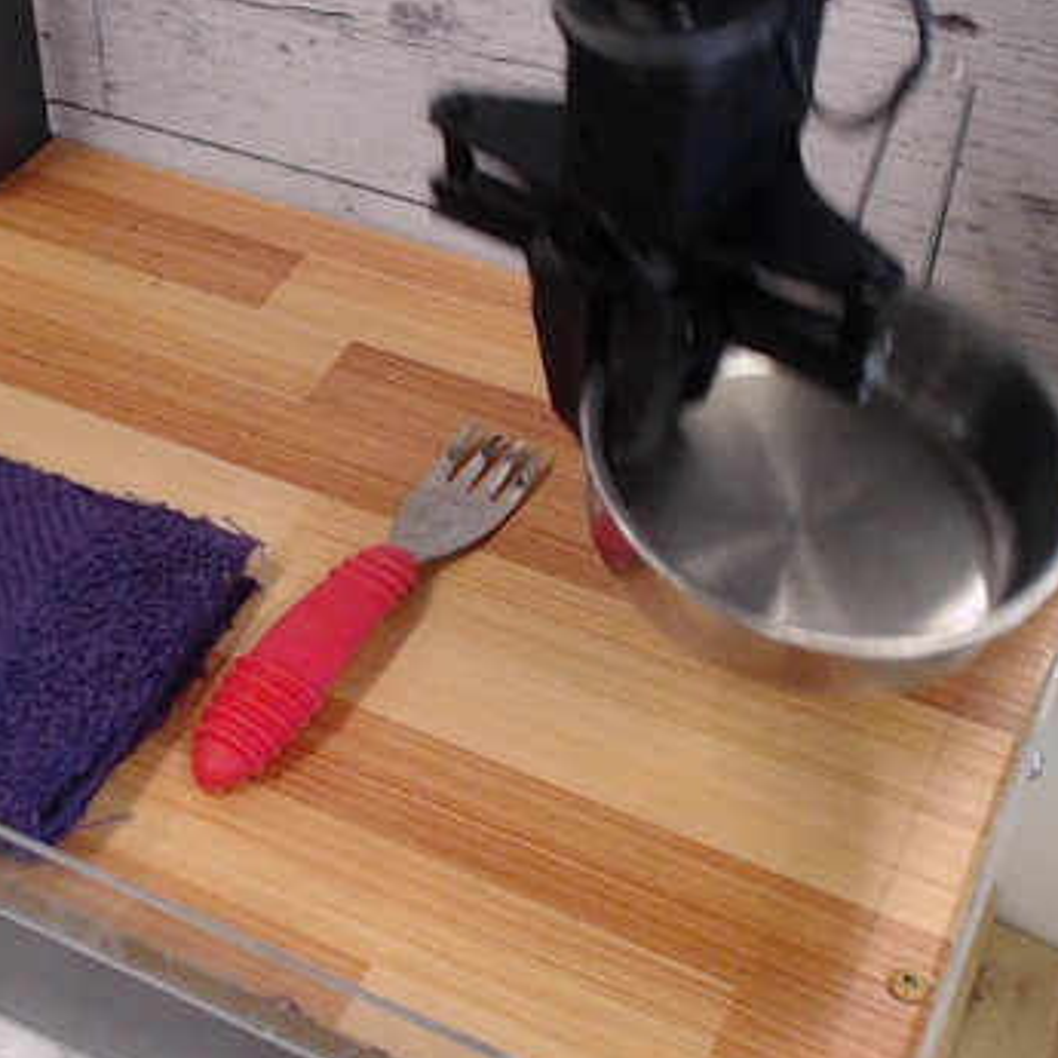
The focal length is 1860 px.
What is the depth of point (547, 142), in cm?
37.4
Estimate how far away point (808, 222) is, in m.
0.352
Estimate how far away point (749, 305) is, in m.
0.365
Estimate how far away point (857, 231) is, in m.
0.349
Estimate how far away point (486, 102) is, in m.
0.384
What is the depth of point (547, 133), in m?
0.376
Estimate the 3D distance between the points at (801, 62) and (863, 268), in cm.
4.5
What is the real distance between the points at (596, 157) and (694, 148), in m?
0.022
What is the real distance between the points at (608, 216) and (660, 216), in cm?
1.1
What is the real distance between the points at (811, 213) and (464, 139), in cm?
7.1
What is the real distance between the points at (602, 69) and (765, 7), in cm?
3.0
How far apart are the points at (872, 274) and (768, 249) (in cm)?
1.9
